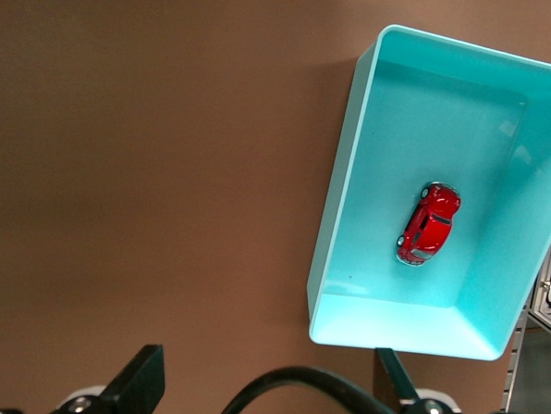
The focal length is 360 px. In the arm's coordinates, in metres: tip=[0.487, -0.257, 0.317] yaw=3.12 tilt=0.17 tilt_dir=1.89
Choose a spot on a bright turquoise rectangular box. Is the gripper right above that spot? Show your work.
Bright turquoise rectangular box: pixel (487, 122)
Going straight down, the gripper lands at: (271, 354)
Offset right in the image ≈ 0.270 m
Offset up in the image ≈ 0.101 m
Image right, in the arm's axes = (cos(yaw), sin(yaw)) = (cos(3.12), sin(3.12)) = (-1.000, 0.022)
Image up, in the arm's axes = (-sin(yaw), cos(yaw)) = (-0.022, -1.000)
Move = offset right × image right + offset up × image up = 0.270 × (-1.000, 0.022) + 0.101 × (-0.022, -1.000) = (-0.272, -0.095) m
Goal = tip + move = (0.487, -0.257) + (-0.272, -0.095) = (0.215, -0.352) m
Distance to move = √((-0.272)² + (-0.095)²) = 0.288 m
Lined up (within 0.02 m)? 0.288 ≥ 0.02, so no
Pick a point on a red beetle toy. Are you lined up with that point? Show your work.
Red beetle toy: pixel (427, 231)
Going straight down, the gripper lands at: (271, 354)
Offset right in the image ≈ 0.191 m
Offset up in the image ≈ -0.027 m, after correcting for the viewing angle (in raw pixels, the point is above the landing spot)
Image right, in the arm's axes = (cos(yaw), sin(yaw)) = (cos(3.12), sin(3.12)) = (-1.000, 0.022)
Image up, in the arm's axes = (-sin(yaw), cos(yaw)) = (-0.022, -1.000)
Move = offset right × image right + offset up × image up = 0.191 × (-1.000, 0.022) + (-0.027) × (-0.022, -1.000) = (-0.190, 0.031) m
Goal = tip + move = (0.487, -0.257) + (-0.190, 0.031) = (0.297, -0.226) m
Distance to move = √((-0.190)² + 0.031²) = 0.193 m
Lined up (within 0.02 m)? 0.193 ≥ 0.02, so no
